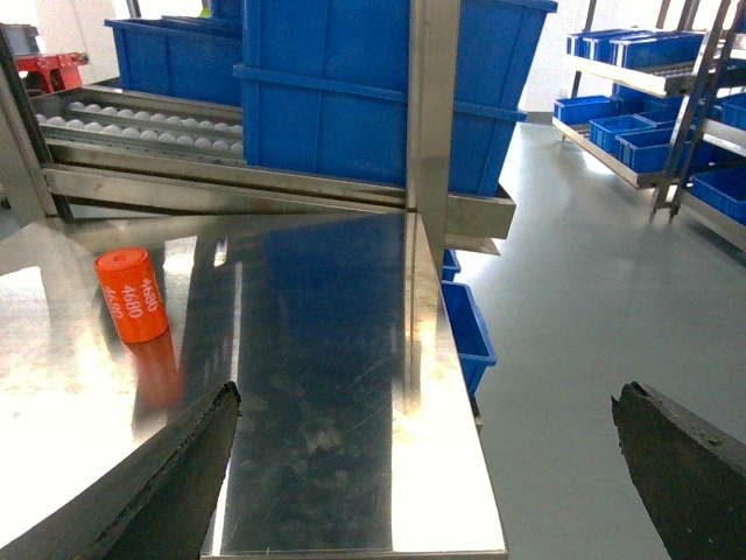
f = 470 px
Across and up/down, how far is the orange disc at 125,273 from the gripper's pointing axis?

Shift 24.9cm left and 13.0cm down.

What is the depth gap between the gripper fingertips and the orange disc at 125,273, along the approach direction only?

Approximately 29.3cm.

